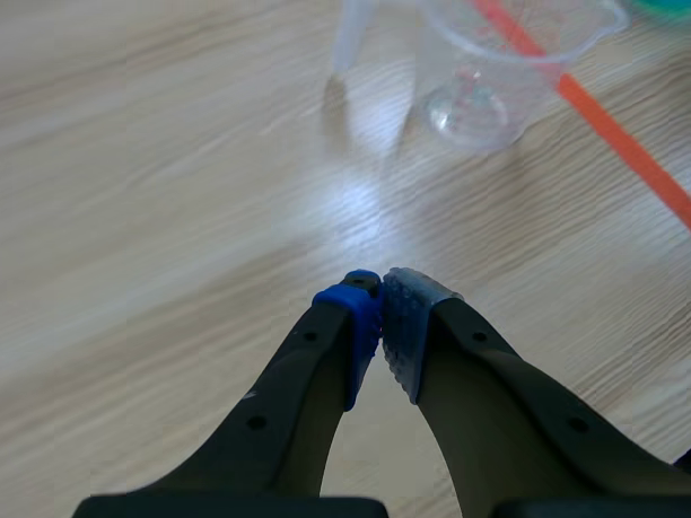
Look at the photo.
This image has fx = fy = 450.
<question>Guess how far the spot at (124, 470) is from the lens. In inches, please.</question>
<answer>8 in</answer>
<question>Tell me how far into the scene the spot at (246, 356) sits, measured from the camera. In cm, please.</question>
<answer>23 cm</answer>
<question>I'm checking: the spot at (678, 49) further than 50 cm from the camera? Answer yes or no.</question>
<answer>no</answer>
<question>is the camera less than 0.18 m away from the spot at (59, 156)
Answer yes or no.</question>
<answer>no</answer>
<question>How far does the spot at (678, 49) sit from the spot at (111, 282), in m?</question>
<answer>0.43 m</answer>
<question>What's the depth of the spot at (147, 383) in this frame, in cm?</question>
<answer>22 cm</answer>
